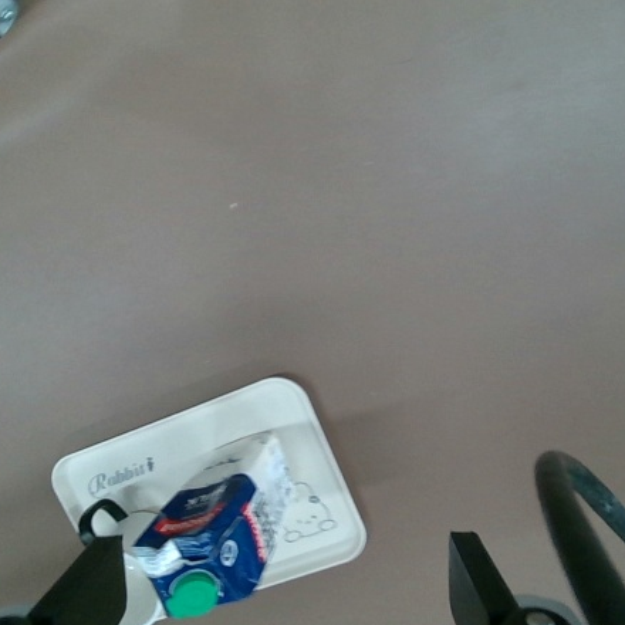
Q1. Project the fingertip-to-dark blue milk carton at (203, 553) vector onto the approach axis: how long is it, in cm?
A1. ~20.8 cm

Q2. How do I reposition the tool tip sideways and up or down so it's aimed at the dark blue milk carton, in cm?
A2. 7.1 cm left, 11.3 cm down

